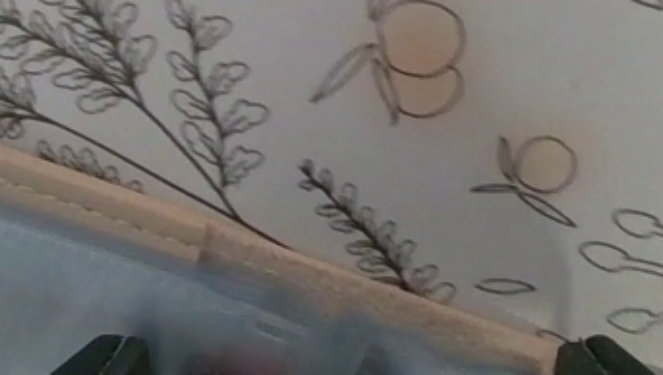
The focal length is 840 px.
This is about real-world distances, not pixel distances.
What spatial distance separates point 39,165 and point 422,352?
0.169 feet

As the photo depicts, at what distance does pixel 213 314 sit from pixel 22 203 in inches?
1.06

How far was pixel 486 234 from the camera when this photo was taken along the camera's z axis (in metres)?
0.099

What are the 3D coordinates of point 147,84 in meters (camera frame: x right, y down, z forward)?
(-0.021, -0.012, 0.096)

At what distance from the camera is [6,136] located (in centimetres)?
10.0

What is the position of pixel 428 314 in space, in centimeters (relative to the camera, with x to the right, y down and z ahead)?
(1.2, 1.5, 10.4)

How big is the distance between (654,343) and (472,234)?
0.026 m

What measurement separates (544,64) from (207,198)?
1.65 inches

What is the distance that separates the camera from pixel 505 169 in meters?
0.096

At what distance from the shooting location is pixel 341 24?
91 mm

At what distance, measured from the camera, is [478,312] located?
0.103 meters

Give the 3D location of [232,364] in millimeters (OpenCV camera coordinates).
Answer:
(-12, 22, 108)

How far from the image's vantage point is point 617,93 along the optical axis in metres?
0.091

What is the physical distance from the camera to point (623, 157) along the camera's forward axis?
9.4 cm

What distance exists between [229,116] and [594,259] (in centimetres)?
4.6

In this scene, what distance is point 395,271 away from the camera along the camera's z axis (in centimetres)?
10.2

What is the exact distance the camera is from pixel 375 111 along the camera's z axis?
94 mm
